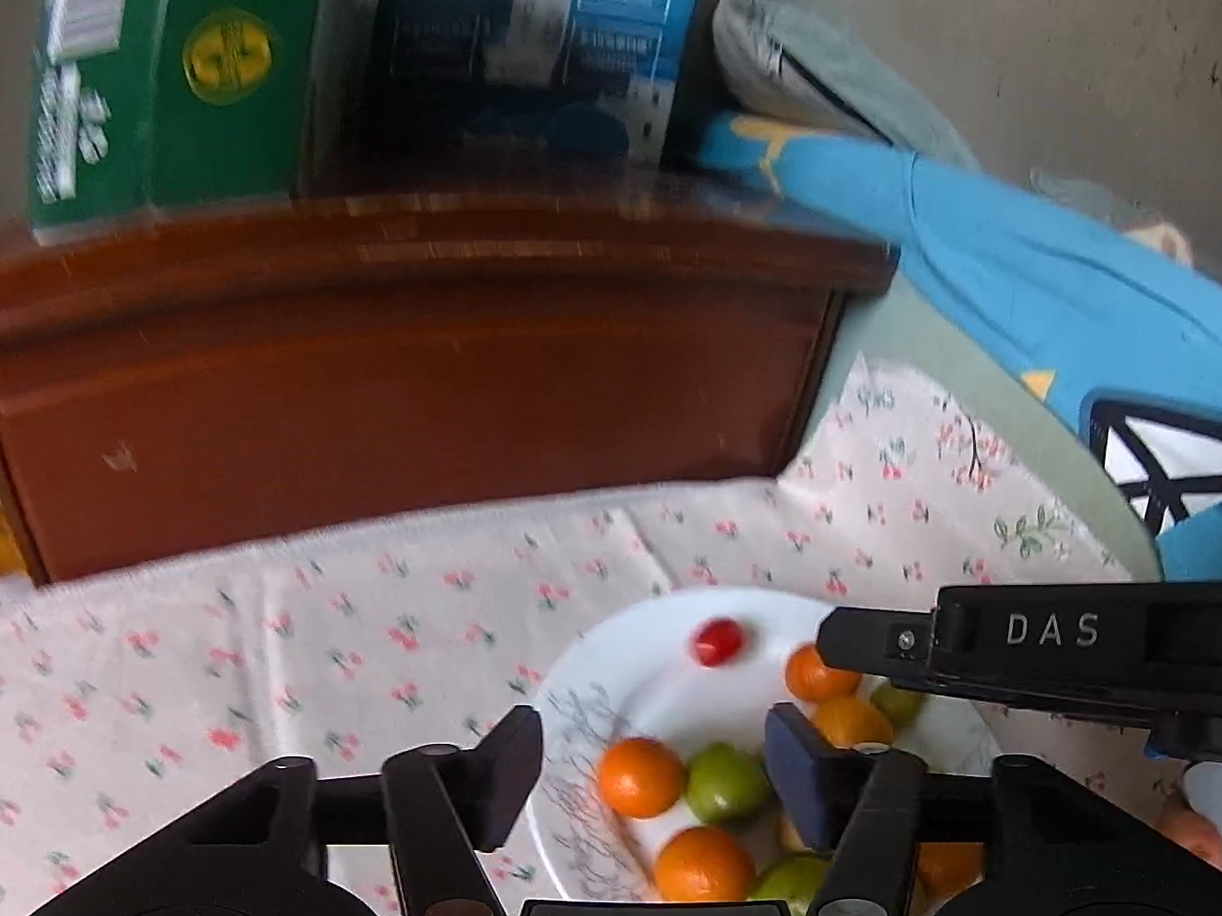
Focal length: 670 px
(1) What's the orange's width, in centimetres? Just the number.
Solution: 3.1
(2) How far away does the red tomato sit from the point where this was shot, in centimetres? Just the number.
Solution: 29.0
(3) The orange located at (641, 777) is how far from the white plate located at (571, 701), in centimetres? Just the number.
Solution: 5.1
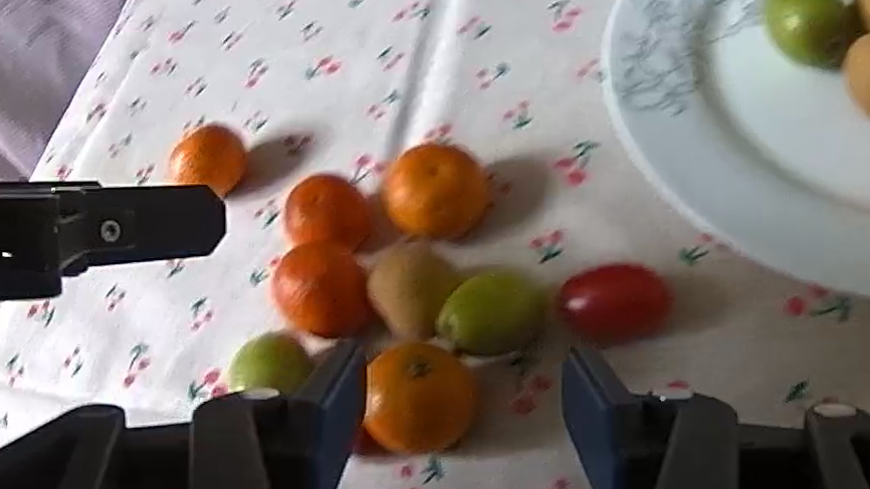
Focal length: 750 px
(4) What's the red tomato's width, in centimetres? Just the number.
Solution: 3.1
(5) How far away does the red tomato sit from the point where this was shot, in centimetres? Just the number.
Solution: 19.3
